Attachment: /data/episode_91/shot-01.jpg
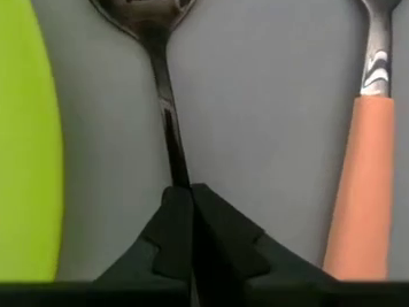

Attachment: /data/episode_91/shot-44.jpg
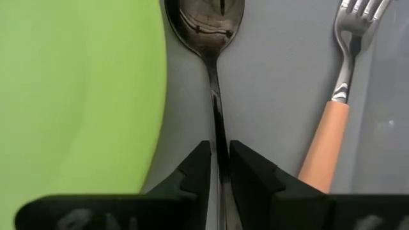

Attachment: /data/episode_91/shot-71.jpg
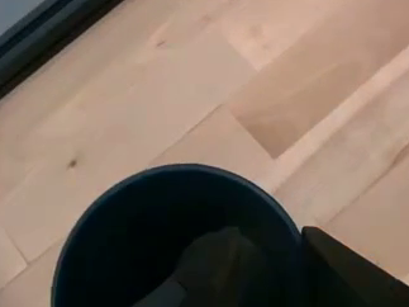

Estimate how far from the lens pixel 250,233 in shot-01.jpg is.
Its depth is about 7.5 centimetres.

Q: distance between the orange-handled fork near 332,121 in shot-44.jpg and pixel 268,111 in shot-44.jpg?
I'd say 3.2 centimetres.

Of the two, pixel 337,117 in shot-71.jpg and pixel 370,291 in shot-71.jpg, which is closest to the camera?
Pixel 370,291 in shot-71.jpg.

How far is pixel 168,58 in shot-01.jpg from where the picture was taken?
It's 11.4 centimetres away.

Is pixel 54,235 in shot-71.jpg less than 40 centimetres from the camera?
yep

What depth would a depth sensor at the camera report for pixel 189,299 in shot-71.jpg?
About 6.7 centimetres.

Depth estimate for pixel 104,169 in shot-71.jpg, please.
24.9 centimetres, roughly.

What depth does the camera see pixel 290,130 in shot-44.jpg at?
Somewhere near 11.4 centimetres.

